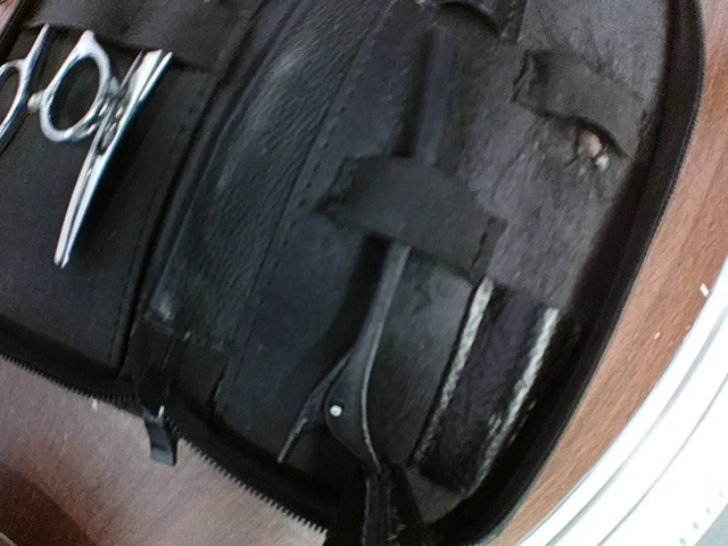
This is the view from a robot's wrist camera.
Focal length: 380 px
What distance separates the black pouch from the camera? Reply in plain English.
Looking through the camera, the black pouch is about 0.084 m away.
Is my end effector aligned on the black pouch inside 0.04 m?
No.
